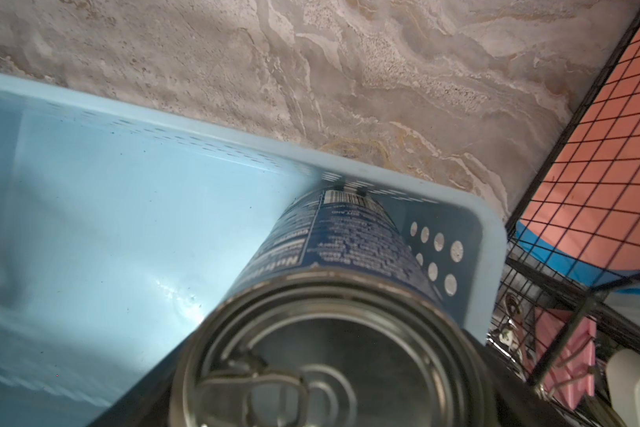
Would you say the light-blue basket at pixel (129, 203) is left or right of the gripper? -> Left
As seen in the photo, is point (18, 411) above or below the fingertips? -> Below
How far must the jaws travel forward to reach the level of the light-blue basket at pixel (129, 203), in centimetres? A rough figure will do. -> About 10 centimetres
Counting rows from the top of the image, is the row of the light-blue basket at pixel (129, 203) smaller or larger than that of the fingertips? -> Smaller
